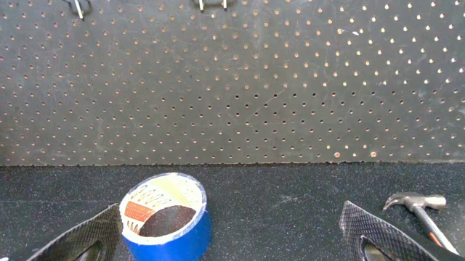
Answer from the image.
Is it wrong to say that the hammer located at (x=417, y=204) sits left of the tape roll located at (x=166, y=216) from the camera's point of view?
(a) yes (b) no
a
If the photo were cut vertically halfway between the tape roll located at (x=166, y=216) and the hammer located at (x=417, y=204), would the tape roll located at (x=166, y=216) be on the right or left piece?
(a) right (b) left
b
